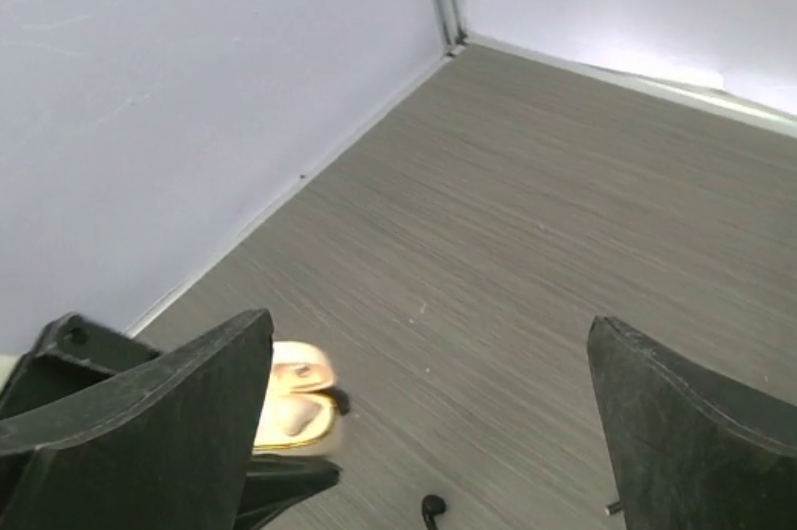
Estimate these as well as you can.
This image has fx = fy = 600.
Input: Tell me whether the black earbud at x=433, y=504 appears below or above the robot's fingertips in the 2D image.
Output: Below.
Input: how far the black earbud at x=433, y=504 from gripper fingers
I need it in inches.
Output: 13.3 in.
